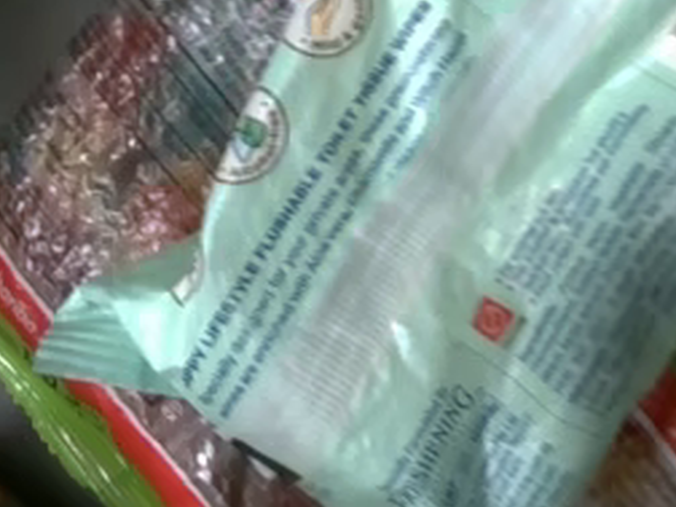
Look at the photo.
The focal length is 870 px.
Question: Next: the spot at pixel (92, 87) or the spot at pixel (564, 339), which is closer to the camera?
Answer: the spot at pixel (564, 339)

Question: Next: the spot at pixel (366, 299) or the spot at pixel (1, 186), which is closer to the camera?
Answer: the spot at pixel (366, 299)

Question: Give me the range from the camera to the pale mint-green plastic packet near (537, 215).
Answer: 11 centimetres

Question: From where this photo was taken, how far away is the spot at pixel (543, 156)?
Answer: 11 centimetres

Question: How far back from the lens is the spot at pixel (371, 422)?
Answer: 12 centimetres

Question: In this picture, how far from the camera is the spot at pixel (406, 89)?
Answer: 11 centimetres

